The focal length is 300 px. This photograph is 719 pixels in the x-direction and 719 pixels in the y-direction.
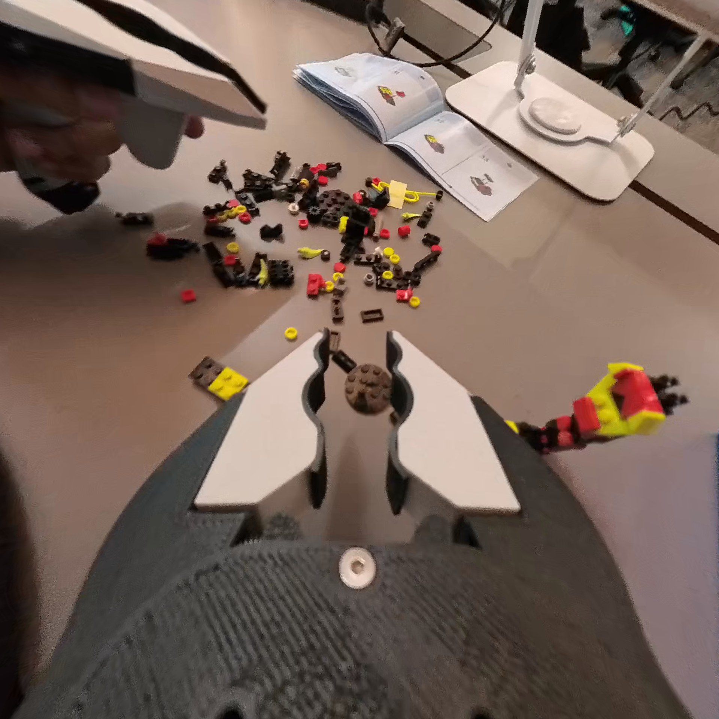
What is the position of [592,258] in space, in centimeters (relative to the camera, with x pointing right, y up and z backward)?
(21.4, 9.2, -27.7)

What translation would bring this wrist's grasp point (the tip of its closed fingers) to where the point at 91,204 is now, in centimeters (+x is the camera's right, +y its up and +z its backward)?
(-20.1, 10.2, -7.4)

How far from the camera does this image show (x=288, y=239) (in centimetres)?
23.9

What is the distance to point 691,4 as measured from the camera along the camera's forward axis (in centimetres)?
19.9

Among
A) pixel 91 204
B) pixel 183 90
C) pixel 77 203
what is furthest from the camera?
pixel 91 204

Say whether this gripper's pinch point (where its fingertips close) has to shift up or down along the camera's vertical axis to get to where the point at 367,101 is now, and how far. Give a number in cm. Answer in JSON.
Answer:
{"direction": "up", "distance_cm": 23.9}

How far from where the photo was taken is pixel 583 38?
55.20 inches

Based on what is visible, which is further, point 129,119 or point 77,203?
point 77,203

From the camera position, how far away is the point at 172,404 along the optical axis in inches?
7.02

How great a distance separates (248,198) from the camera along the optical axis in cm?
24.6

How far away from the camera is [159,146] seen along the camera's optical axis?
17.2 centimetres

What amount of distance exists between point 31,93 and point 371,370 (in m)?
0.217

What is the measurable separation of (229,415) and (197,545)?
0.035 metres

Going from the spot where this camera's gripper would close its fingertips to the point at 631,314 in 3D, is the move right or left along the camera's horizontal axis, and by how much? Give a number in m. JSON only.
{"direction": "right", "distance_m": 0.230}

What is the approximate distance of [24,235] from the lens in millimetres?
209

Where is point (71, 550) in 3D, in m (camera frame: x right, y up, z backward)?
(-0.139, -0.092, -0.145)

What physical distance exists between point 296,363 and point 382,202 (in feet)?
0.689

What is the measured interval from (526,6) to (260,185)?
204.3 centimetres

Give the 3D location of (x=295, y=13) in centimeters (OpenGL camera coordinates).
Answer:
(-8.1, 44.2, -38.5)

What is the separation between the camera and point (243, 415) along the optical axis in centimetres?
8.5

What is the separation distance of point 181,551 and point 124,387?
0.164m

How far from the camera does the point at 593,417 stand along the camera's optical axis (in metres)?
0.141

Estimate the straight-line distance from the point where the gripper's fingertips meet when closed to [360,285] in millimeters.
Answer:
89

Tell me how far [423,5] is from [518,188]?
0.382 metres

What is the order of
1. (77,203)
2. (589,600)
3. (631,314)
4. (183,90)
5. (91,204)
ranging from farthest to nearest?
(631,314)
(91,204)
(77,203)
(183,90)
(589,600)

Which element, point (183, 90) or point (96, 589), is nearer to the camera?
point (96, 589)

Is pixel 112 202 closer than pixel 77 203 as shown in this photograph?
No
